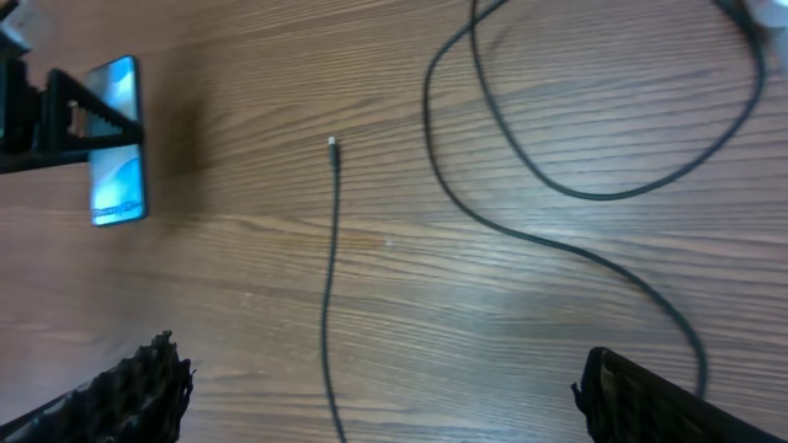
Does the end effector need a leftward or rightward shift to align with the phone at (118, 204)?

left

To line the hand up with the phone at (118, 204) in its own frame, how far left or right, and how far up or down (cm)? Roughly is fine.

left by 25 cm, down by 7 cm

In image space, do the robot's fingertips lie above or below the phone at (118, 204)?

below

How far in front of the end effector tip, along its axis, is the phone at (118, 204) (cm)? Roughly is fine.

27 cm

